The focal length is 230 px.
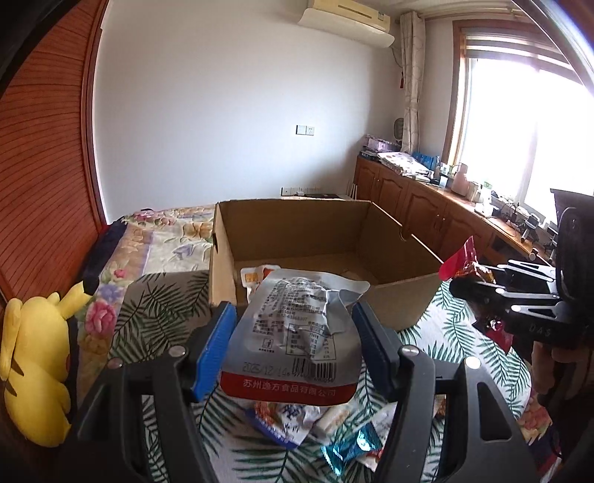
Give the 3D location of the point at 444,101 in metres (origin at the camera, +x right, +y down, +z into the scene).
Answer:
(1.275, -1.238, 1.335)

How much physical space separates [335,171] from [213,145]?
119.8cm

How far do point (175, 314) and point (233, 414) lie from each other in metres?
0.178

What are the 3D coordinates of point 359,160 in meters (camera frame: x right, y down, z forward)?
(0.644, -0.856, 2.096)

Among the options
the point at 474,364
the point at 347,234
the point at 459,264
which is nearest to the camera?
the point at 474,364

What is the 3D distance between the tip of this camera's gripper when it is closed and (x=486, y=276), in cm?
16.5

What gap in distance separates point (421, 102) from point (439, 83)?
11.39 inches

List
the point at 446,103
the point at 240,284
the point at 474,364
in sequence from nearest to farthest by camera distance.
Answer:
1. the point at 474,364
2. the point at 240,284
3. the point at 446,103

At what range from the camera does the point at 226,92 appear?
1.474m

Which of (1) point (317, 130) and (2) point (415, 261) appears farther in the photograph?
(1) point (317, 130)

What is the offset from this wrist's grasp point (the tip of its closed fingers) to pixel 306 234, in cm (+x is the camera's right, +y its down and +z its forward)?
(2.3, -5.9, 31.5)

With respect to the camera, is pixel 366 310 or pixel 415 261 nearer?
pixel 366 310

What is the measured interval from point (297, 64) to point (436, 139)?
1.362m

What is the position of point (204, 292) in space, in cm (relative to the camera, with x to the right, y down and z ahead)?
(-15.3, 7.7, 35.6)

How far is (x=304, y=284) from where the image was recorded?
12.6 centimetres

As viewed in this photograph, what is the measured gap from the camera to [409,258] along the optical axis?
34.3 centimetres

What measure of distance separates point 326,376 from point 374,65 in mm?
2497

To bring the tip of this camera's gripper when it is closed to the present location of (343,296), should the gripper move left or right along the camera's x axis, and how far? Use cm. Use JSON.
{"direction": "right", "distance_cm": 2.6}

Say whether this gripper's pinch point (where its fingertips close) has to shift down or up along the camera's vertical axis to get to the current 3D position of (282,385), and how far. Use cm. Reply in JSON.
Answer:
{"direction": "down", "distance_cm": 2.8}

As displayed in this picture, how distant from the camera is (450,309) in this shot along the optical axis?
14.33 inches

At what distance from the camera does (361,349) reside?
0.096m

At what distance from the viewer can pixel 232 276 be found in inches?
14.55

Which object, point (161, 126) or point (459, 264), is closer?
point (459, 264)

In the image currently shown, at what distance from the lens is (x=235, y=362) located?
9.3cm

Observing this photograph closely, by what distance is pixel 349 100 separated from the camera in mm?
1785

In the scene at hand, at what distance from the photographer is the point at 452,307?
37.0 centimetres

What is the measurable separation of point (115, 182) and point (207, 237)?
57.13 inches
